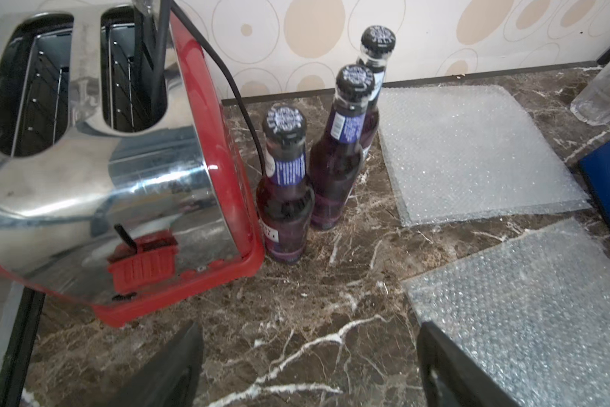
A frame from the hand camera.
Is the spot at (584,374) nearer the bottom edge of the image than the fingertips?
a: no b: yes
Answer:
b
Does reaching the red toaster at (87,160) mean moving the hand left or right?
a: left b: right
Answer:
a
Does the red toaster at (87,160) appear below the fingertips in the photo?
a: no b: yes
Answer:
a
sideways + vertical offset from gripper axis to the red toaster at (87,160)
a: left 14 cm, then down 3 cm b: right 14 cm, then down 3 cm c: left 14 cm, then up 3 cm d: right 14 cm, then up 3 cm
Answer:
c
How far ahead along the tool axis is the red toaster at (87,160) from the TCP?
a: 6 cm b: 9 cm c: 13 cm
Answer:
b
